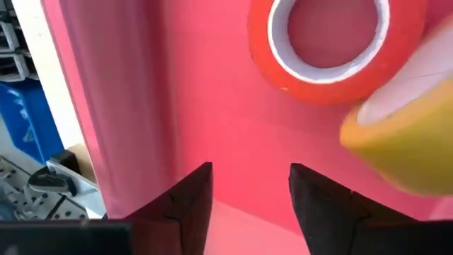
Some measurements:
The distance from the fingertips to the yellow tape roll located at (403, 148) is 6.4 centimeters.
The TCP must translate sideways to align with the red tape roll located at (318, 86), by 2.4 centimeters right.
